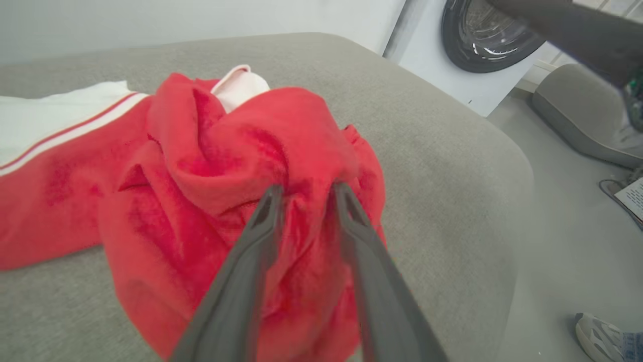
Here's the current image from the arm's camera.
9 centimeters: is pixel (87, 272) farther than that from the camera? Yes
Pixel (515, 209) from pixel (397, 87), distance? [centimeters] Approx. 22.3 centimeters
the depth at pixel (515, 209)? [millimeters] Approx. 264 millimeters
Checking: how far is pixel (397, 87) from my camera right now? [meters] Approx. 0.370 meters
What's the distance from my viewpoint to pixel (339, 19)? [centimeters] Approx. 75.0 centimeters
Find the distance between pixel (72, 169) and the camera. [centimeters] Approx. 13.9 centimeters
